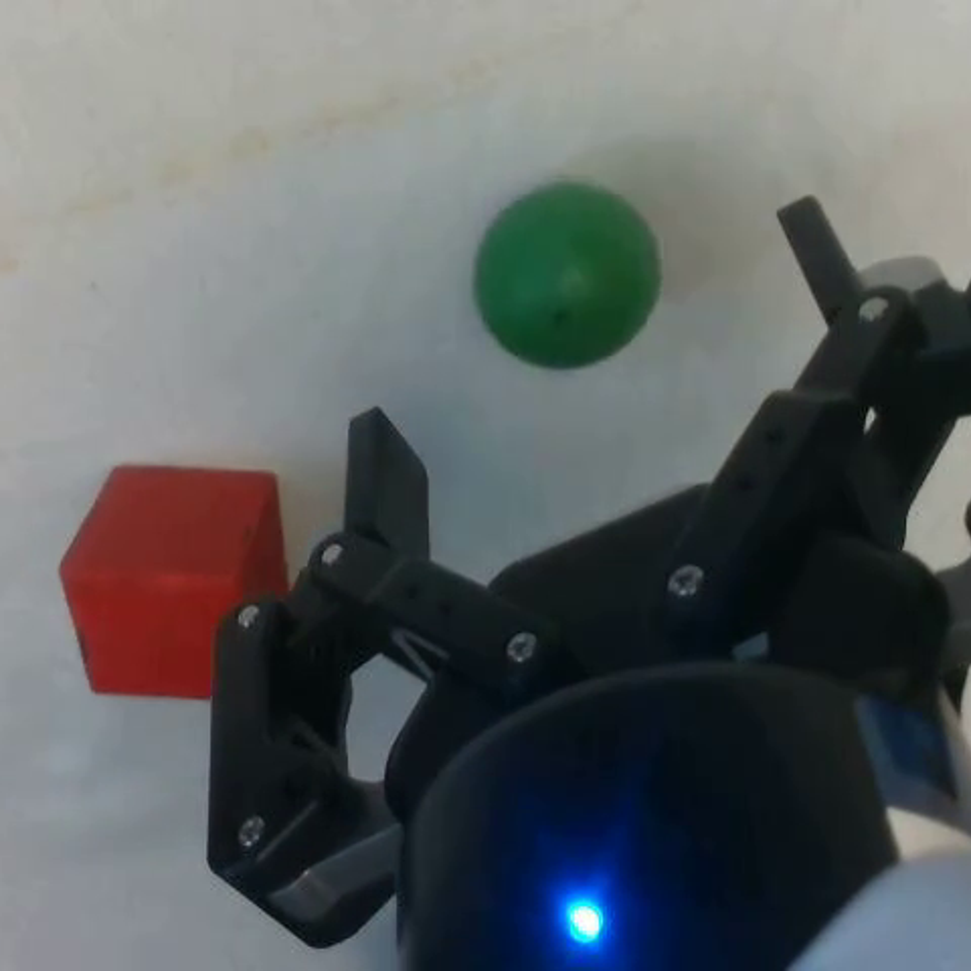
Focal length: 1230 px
Held up as a printed transparency and seen from its printed side, which side of the red cube at (179,545) would the green ball be on, right or left?
[1] right [2] left
1
Does the red cube at (179,545) sit sideways between the green ball and the image's left edge?
[1] yes [2] no
1
If the screen darkens row by row starting at the bottom, which of the red cube at (179,545) or the green ball goes dark first?
[1] the red cube [2] the green ball
1
